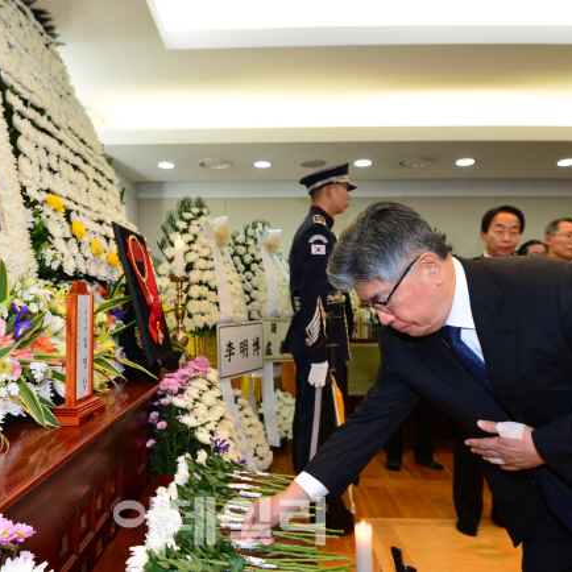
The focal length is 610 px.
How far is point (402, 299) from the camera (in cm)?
129.3
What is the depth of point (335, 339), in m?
2.652
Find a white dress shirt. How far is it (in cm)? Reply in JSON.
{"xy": [467, 336], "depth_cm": 141.7}
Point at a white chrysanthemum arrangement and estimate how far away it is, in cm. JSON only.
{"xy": [199, 266], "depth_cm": 305.0}
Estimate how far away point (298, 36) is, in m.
3.077
